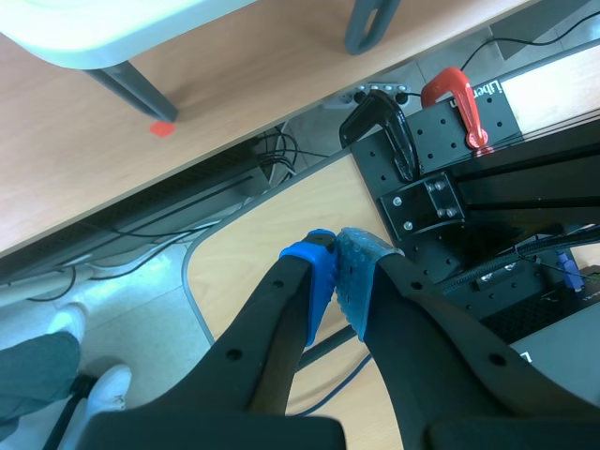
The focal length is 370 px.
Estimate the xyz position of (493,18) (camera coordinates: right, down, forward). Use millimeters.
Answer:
(231, -260, 441)

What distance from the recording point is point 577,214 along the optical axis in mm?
227

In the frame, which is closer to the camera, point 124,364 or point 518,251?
point 518,251

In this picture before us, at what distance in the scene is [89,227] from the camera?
0.567 meters

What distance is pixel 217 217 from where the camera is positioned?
1091 millimetres

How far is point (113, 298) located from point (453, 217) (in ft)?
3.505

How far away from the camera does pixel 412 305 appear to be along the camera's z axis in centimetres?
8.6

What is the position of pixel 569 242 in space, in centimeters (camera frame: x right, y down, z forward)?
(19.4, 0.7, 26.6)

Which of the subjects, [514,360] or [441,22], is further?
[441,22]

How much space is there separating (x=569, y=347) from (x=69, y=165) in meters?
0.581

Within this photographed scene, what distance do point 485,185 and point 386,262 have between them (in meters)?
0.249

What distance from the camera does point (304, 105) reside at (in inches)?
16.98

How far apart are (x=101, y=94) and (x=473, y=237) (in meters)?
0.458

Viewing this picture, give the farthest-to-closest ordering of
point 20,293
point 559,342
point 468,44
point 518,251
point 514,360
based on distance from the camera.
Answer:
point 468,44
point 20,293
point 559,342
point 518,251
point 514,360

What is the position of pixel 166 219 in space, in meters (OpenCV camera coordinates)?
(-0.251, -0.023, 0.678)

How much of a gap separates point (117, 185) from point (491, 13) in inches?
19.15

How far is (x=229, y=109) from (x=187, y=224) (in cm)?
43.2

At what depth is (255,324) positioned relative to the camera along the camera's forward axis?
0.252ft

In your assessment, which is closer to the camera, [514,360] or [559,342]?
[514,360]

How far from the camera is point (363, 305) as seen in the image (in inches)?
4.54

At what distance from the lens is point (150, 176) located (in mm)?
427

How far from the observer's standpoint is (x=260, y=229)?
1.394 ft

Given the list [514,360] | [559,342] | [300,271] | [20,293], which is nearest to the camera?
[514,360]
